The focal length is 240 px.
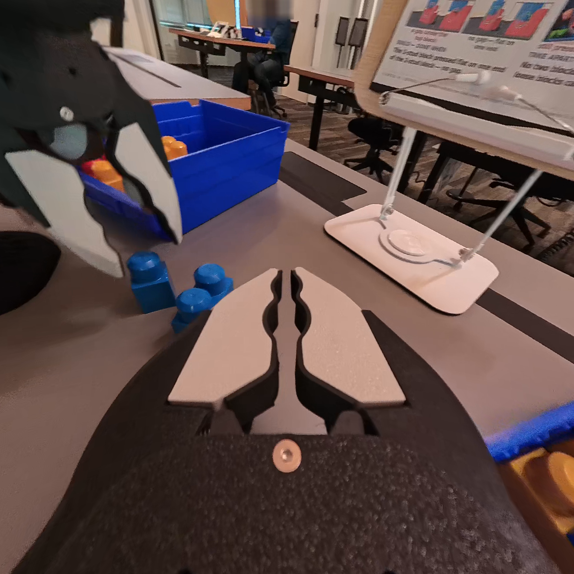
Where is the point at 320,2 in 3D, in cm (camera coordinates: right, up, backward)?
(51.6, 440.8, -372.8)

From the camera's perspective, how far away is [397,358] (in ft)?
0.248

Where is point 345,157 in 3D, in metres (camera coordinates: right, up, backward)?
(0.688, 1.515, -2.821)

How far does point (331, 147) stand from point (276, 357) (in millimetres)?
3507

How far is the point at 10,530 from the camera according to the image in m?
0.135

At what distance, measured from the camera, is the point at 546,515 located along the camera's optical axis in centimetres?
13.1

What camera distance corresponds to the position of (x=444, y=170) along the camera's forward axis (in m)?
1.923

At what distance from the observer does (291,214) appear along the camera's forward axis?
40.6 centimetres

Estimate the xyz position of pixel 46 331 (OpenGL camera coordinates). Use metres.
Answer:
(-0.218, -0.041, -0.219)

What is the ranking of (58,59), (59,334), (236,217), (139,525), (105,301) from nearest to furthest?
(139,525) → (58,59) → (59,334) → (105,301) → (236,217)

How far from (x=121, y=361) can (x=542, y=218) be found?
10.558 ft

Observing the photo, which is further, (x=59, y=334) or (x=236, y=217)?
(x=236, y=217)

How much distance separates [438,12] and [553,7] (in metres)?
0.098

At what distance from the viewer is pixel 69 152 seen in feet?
0.554

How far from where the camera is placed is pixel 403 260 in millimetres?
342

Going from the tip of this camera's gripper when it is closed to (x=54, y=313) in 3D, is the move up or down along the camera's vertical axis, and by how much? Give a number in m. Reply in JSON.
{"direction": "down", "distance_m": 0.034}

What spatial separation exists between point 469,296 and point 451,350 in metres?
0.096

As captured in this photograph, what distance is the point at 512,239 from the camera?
184.8 cm

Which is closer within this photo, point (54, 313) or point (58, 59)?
point (58, 59)

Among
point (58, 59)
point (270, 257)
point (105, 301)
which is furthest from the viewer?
point (270, 257)

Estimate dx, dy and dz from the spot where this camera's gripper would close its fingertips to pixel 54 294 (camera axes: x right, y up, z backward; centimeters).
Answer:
(-23.8, -1.6, -10.3)

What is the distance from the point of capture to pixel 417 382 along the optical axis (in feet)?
0.224

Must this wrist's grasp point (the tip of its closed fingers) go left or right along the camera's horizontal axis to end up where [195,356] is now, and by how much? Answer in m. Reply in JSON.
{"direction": "left", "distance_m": 0.029}

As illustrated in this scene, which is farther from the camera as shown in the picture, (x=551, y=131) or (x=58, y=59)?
(x=551, y=131)

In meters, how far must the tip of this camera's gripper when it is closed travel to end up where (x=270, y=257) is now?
0.184

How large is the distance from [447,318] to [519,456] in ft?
0.490

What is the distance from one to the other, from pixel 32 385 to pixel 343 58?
19.376 ft
